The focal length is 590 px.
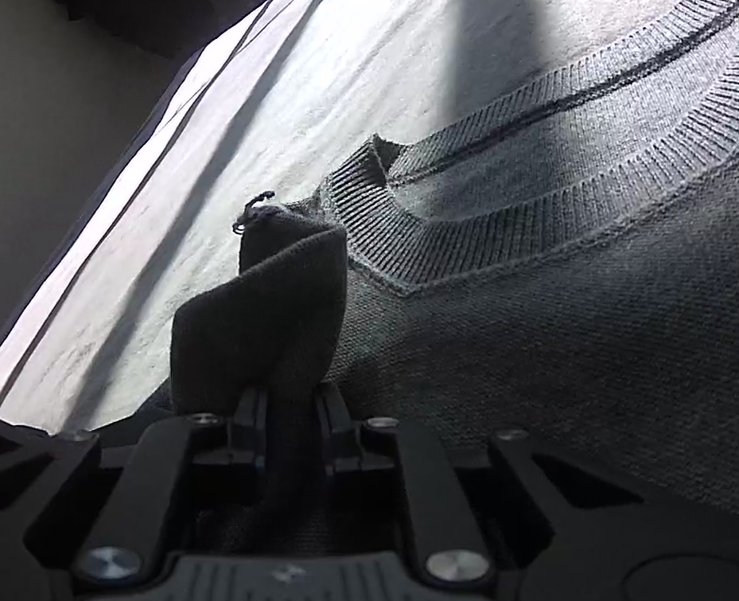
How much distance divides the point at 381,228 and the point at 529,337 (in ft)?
0.282

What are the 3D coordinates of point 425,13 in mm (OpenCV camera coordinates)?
(40, -179, 343)

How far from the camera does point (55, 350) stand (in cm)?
49.5

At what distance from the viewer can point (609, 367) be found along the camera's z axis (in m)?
0.109

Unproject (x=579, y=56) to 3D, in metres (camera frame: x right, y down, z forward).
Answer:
(0.075, -0.082, 0.184)

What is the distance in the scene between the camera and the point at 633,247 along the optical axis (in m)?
0.124

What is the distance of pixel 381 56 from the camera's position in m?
0.351

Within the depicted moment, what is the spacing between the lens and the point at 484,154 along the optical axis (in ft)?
0.631

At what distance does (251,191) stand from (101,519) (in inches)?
12.19

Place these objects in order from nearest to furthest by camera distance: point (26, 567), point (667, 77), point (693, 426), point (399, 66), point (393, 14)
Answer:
point (26, 567) → point (693, 426) → point (667, 77) → point (399, 66) → point (393, 14)

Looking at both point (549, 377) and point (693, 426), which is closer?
point (693, 426)

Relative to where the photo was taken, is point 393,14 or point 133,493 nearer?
point 133,493

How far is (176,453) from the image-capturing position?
84 mm

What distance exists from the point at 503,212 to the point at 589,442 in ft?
0.264

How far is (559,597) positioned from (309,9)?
0.775 metres

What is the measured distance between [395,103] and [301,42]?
354 millimetres

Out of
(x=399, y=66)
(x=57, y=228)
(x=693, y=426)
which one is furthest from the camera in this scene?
(x=57, y=228)

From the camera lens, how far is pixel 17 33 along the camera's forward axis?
5.548 feet

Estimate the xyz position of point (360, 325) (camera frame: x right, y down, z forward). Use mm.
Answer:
(-3, 7, 178)

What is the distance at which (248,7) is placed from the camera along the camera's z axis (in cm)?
213.1

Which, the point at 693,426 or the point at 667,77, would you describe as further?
the point at 667,77

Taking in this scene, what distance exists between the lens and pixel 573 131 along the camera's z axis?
16.4 centimetres

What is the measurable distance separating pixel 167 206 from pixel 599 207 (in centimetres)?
46.1
